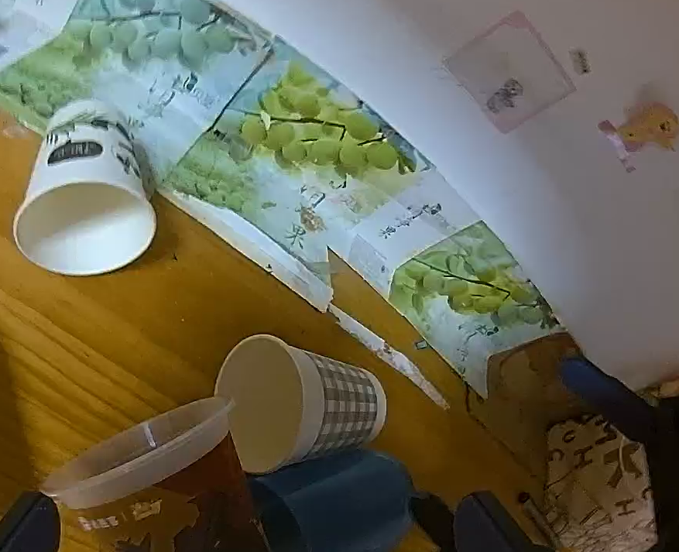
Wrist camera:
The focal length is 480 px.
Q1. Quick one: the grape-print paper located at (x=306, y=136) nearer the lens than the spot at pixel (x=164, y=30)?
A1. No.

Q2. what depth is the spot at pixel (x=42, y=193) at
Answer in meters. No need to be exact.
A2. 0.18 m.

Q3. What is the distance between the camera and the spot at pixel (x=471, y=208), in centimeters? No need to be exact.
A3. 38 cm.

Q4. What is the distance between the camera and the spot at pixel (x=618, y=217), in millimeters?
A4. 348 mm.

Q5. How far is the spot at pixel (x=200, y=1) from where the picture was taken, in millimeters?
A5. 285 mm.

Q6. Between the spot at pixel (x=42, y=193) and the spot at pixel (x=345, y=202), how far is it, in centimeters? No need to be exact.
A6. 26 cm.

